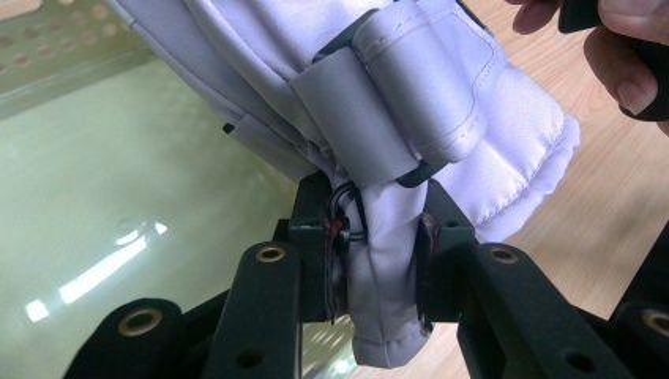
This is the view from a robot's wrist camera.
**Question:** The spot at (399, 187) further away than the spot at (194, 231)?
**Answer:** no

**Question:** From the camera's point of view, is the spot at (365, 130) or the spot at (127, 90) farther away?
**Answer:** the spot at (127, 90)

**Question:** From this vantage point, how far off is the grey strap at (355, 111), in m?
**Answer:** 0.071 m

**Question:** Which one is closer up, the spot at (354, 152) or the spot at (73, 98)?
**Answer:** the spot at (354, 152)

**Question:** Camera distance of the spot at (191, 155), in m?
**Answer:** 0.254 m

